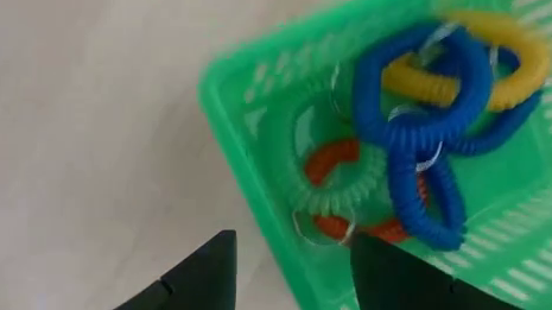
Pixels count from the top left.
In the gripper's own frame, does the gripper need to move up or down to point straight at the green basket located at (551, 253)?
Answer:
You'd move down.
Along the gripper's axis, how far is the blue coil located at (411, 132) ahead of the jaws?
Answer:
Something like 2.9 cm.
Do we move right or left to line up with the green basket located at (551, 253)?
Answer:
Right, no doubt.
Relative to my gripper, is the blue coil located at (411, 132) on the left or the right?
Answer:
Looks like right.
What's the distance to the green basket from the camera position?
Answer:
About 14.6 cm.
